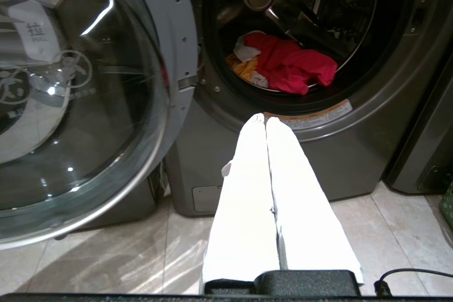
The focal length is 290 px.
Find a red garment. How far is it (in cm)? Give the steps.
Position in the image: (290, 65)
Edge pixels: (258, 58), (333, 77)
Size in pixels = √((333 − 258)² + (77 − 58)²) = 77 px
Real size ≈ 20.8 cm
Distance = focal length × real size ÷ size in pixels = 290 × 20.8 ÷ 77 = 78.3 cm
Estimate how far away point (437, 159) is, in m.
0.840
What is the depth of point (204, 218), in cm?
87.2
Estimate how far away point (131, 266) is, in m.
0.759
